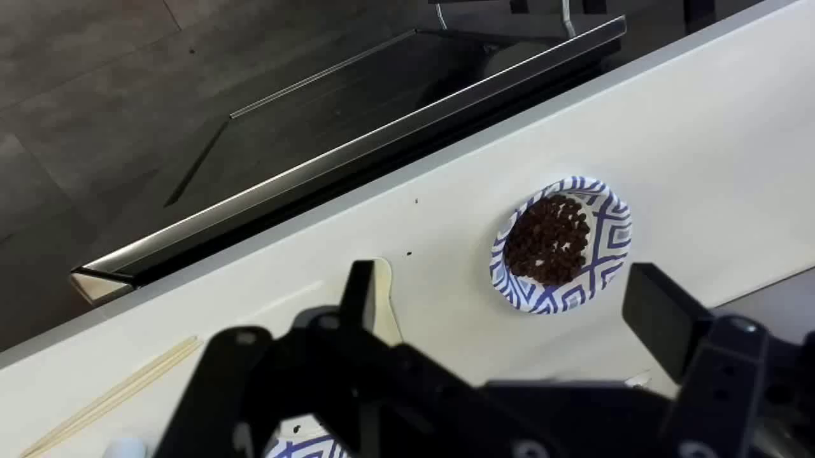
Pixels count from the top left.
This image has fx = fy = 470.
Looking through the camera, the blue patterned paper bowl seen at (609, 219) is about 0.47 meters away.
